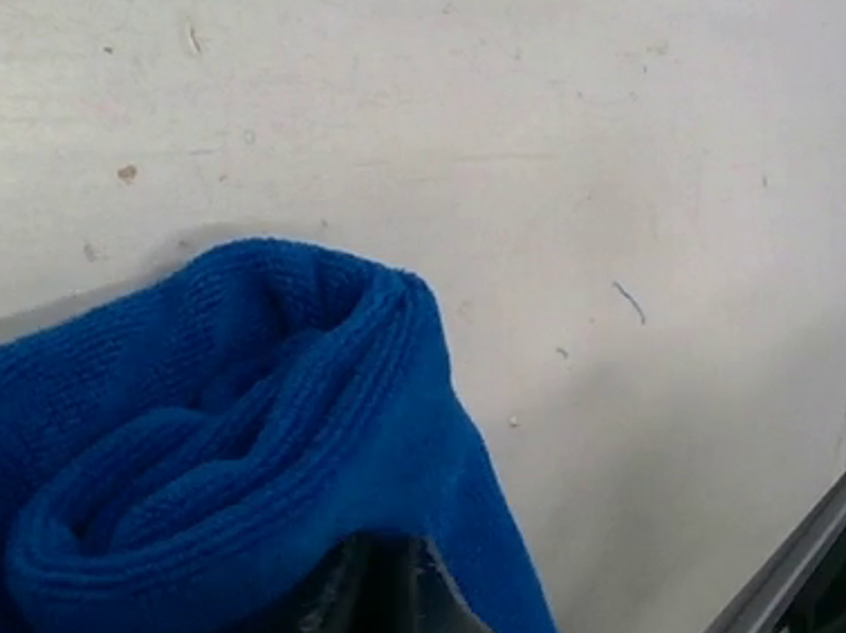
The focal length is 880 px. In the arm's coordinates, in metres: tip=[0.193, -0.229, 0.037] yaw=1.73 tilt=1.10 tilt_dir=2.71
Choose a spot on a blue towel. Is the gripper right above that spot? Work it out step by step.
Blue towel: at (25, 544)
Going straight down, the gripper lands at: (383, 549)
Error right in the picture ≈ -0.056 m
Error up in the picture ≈ 0.006 m
Picture right, in the arm's axes = (cos(yaw), sin(yaw)) = (cos(1.73), sin(1.73)) = (-0.159, 0.987)
Picture up, in the arm's axes = (-sin(yaw), cos(yaw)) = (-0.987, -0.159)
Move = error right × picture right + error up × picture up = -0.056 × (-0.159, 0.987) + 0.006 × (-0.987, -0.159) = (0.003, -0.056) m
Goal = tip + move = (0.193, -0.229) + (0.003, -0.056) = (0.196, -0.285) m
Length of the move = √(0.003² + (-0.056)²) = 0.056 m
Lined up (within 0.02 m)? 0.056 ≥ 0.02, so no
